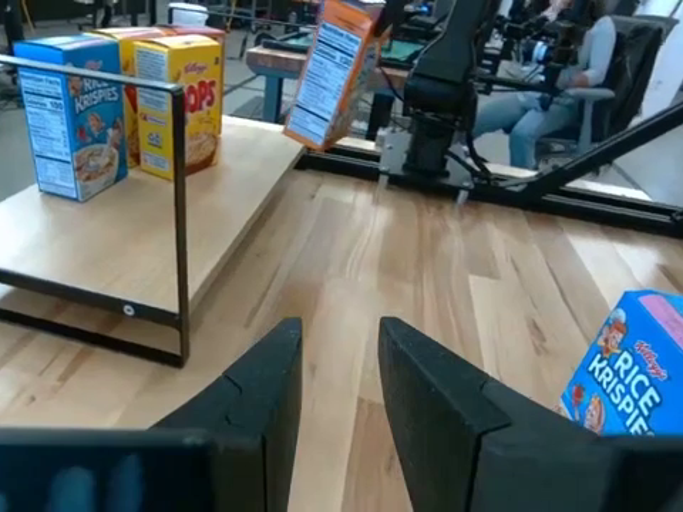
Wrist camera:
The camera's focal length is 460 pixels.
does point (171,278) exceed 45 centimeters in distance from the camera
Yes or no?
No.
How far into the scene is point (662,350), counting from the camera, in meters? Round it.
About 0.20 meters.
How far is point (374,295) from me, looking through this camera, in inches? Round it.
About 16 inches.
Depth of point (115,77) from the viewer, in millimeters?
About 207 millimeters.
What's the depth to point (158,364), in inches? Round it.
About 12 inches.
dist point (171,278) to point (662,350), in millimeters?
About 271 millimeters.
